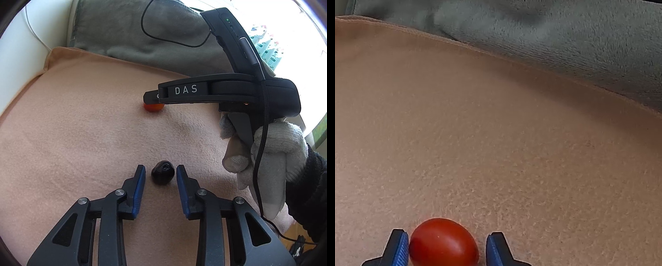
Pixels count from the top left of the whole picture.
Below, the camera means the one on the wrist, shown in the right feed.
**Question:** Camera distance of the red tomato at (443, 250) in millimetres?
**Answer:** 106 mm.

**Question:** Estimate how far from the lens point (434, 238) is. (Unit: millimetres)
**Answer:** 109 mm.

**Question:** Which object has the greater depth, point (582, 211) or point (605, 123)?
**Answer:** Point (605, 123).

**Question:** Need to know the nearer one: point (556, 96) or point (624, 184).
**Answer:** Point (624, 184).

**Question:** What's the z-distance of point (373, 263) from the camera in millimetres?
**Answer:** 83 mm.

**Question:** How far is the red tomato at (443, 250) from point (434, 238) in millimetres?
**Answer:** 7 mm.

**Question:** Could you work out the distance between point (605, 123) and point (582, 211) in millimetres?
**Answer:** 65 mm.

